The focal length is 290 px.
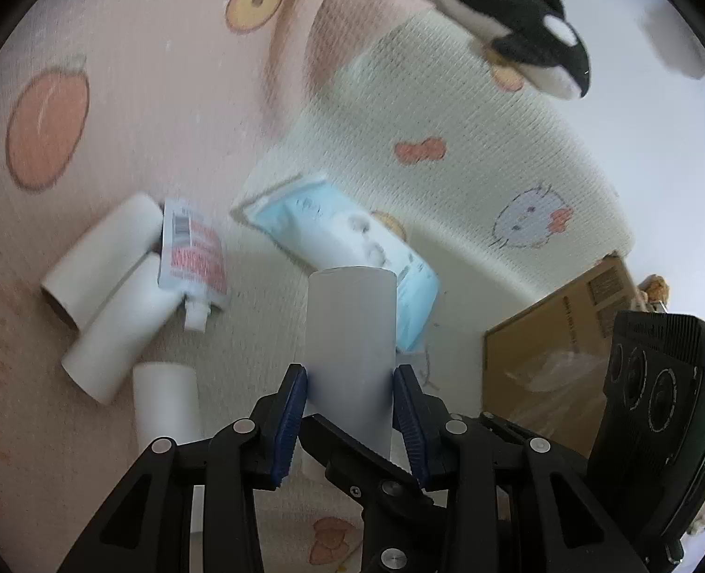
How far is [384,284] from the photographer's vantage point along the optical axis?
0.392 ft

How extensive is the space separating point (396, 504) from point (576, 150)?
1.327ft

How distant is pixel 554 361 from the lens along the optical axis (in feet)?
0.672

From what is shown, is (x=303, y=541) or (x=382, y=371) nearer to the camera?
(x=382, y=371)

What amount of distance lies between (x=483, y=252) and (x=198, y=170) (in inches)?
15.61

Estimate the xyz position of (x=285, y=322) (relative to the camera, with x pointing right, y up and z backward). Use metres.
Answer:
(-0.055, -0.030, -0.230)

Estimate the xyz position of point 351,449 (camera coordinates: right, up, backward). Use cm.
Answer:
(-0.1, -5.4, -8.5)

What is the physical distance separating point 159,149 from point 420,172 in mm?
285

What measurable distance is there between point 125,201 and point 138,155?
3.7 cm

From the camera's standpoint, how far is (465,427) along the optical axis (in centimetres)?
7.3

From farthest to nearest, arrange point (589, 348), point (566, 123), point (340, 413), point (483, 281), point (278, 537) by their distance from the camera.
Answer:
point (483, 281)
point (566, 123)
point (589, 348)
point (278, 537)
point (340, 413)

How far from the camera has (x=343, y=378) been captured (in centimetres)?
11.3

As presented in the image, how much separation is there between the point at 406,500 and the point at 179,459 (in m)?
0.067

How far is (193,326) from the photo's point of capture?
170mm

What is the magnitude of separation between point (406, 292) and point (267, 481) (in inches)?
8.05

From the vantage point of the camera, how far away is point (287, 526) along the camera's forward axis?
14.6cm

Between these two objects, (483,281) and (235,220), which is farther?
(483,281)

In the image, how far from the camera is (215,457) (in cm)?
6.0

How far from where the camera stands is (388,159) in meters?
0.321

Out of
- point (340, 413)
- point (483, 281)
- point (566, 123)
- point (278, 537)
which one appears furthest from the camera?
point (483, 281)

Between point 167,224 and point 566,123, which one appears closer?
point 167,224

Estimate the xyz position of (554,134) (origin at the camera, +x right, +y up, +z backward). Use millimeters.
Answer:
(237, 184, -241)

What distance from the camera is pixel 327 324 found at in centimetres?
11.8
